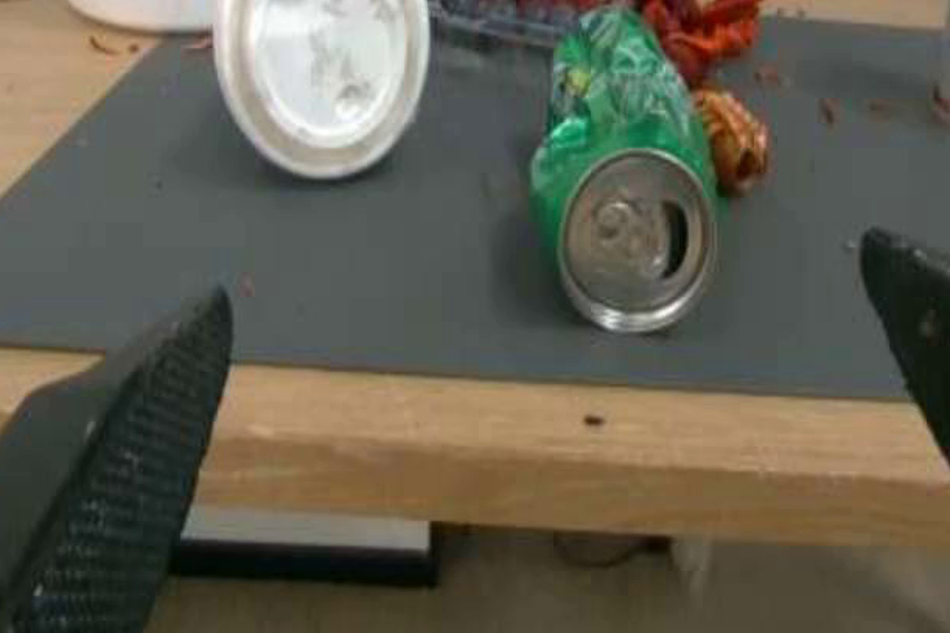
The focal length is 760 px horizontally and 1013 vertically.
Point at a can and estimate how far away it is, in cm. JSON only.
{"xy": [621, 165], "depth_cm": 24.6}
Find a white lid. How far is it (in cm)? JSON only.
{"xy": [321, 13], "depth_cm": 31.4}
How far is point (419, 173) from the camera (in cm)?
35.3
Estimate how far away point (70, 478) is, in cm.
7.6
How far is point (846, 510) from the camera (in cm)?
22.4
